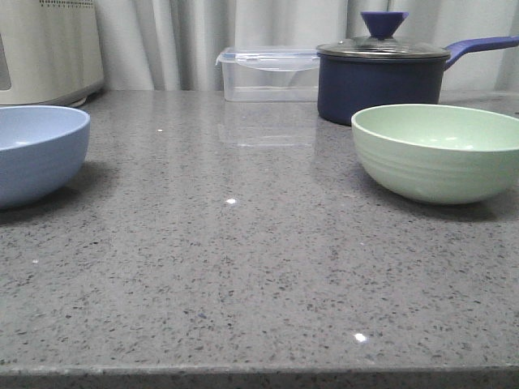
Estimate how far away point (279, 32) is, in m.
0.794
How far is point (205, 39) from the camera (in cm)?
73.8
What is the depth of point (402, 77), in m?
0.471
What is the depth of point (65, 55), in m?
0.551
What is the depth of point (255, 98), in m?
0.644
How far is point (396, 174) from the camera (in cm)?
28.1
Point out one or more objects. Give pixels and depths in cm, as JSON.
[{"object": "clear plastic food container", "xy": [276, 74], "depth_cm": 81.5}, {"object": "blue saucepan with handle", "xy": [371, 70], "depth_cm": 47.3}, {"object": "cream white toaster", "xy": [53, 49], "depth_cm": 52.2}, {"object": "white curtain", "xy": [149, 44], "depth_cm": 78.9}, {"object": "glass lid with blue knob", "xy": [383, 25], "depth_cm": 50.3}]
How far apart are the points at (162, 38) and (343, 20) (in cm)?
32.7
